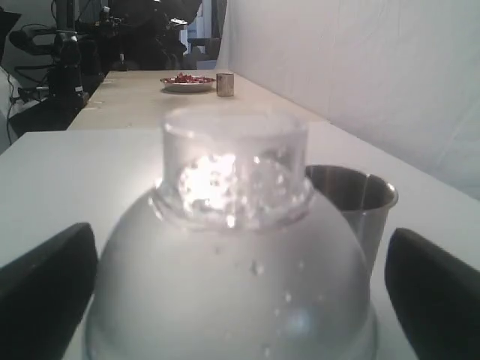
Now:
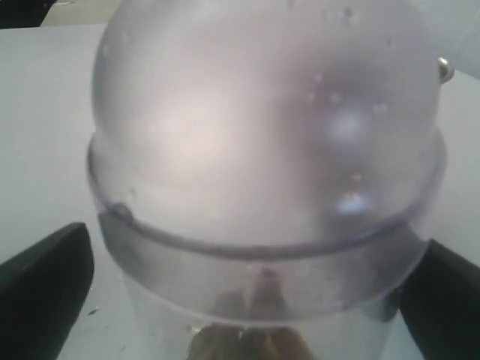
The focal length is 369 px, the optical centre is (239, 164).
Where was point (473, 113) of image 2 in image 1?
[451, 221]
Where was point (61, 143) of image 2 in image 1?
hidden
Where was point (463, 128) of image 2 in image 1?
[440, 236]
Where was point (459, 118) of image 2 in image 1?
[436, 226]
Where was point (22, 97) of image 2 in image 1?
[37, 194]
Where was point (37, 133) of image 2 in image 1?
[44, 229]
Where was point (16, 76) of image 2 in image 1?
[36, 175]
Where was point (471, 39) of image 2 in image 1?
[450, 150]
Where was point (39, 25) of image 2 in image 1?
[65, 127]
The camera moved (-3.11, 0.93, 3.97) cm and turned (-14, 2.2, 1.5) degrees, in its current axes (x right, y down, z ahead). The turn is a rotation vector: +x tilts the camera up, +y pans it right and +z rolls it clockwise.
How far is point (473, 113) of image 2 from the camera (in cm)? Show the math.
In image 1: (451, 221)
Lens distortion: small
With the camera's turn undone = (451, 221) rotated by (14, -2.2, -1.5) degrees = (432, 125)
Shift in x = 432 − 473 = -41 px
Pixels from centre = 432 − 239 = 193 px
Depth = (focal length × move right − pixels from centre × move ahead) / shift = (369 × (-3.11) − 193 × 3.97) / (-41) = (-1147.59 − 766.21) / (-41) = -1913.8 / (-41) = 46.7 cm
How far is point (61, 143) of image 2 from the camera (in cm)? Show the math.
In image 1: hidden, so can't triangulate
Depth by eye ≈ 39.6 cm
